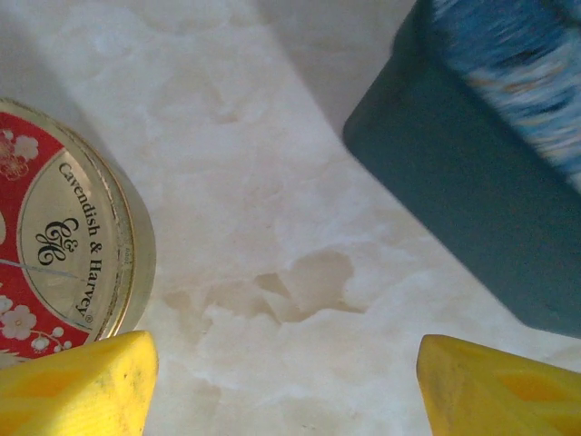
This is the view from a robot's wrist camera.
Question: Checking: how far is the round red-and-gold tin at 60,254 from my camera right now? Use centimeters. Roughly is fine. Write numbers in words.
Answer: Ten centimetres

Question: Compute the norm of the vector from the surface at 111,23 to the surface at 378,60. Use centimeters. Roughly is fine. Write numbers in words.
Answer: Twelve centimetres

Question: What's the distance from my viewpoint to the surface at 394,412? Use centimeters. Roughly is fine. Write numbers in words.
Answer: Fourteen centimetres

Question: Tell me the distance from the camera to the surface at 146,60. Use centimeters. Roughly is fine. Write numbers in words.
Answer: Fifteen centimetres

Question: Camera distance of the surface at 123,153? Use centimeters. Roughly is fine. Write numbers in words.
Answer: Fourteen centimetres

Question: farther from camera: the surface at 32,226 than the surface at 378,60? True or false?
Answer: False

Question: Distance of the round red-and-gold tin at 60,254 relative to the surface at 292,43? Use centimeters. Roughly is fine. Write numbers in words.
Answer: Twelve centimetres

